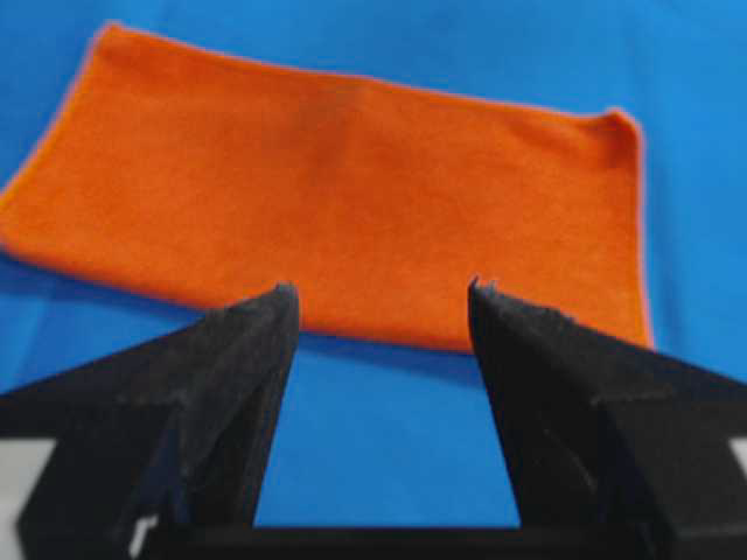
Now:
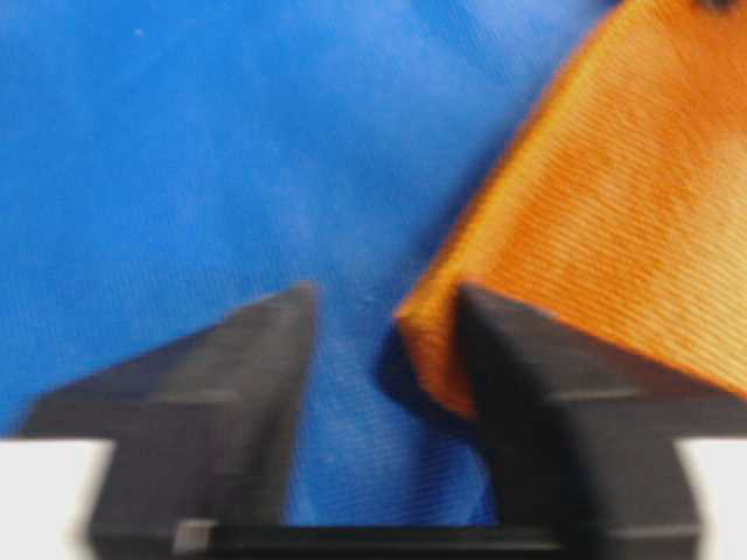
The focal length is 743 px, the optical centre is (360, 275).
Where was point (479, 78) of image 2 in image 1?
[15, 138]
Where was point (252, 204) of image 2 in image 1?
out of view
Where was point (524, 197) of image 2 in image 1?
[37, 179]
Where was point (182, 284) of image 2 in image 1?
out of view
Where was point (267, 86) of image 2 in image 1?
out of view
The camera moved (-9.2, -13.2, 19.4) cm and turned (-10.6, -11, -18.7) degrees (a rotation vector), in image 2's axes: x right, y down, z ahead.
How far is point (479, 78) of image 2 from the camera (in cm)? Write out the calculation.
In image 1: (15, 138)
Lens distortion: small
Without the rotation = (15, 138) rotated by (10.6, 11, 18.7) degrees = (241, -79)
Disparity in x = 241 - 479 = -238 px
Pixels from centre = 241 - 360 = -119 px
Depth = (focal length * move right - pixels from centre * move ahead) / disparity = (743 * (-9.2) - (-119) * 19.4) / (-238) = (-6835.6 - (-2308.6)) / (-238) = -4527 / (-238) = 19.0 cm
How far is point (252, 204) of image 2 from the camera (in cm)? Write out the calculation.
In image 1: out of view, so can't triangulate
Depth by eye ~ 17.6 cm
